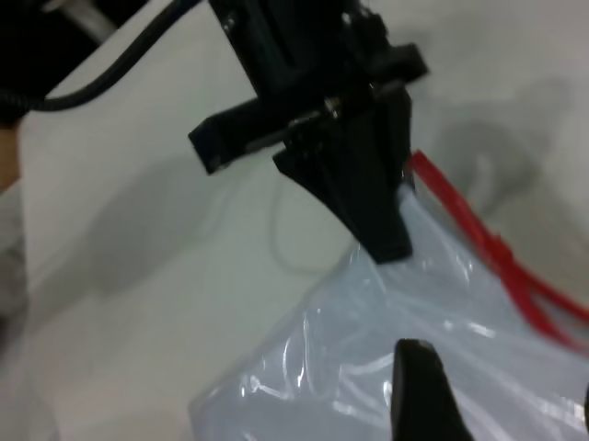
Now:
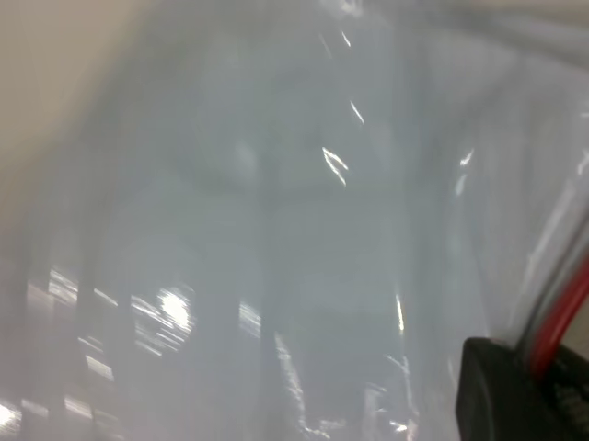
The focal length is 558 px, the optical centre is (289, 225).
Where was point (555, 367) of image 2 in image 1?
on the gripper
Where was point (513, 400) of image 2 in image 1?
on the gripper
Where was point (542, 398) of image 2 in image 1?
on the gripper
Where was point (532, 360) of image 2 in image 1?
on the gripper
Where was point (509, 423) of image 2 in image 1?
on the gripper
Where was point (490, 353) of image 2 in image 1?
on the gripper
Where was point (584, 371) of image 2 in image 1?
on the gripper
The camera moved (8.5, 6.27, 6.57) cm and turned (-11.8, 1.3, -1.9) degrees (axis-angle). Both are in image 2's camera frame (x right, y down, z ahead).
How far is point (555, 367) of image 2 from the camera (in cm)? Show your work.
In image 1: it moves with the camera, so can't triangulate
Estimated depth ≈ 10.8 cm
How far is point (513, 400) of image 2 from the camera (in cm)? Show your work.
In image 1: it moves with the camera, so can't triangulate
Estimated depth ≈ 9.8 cm
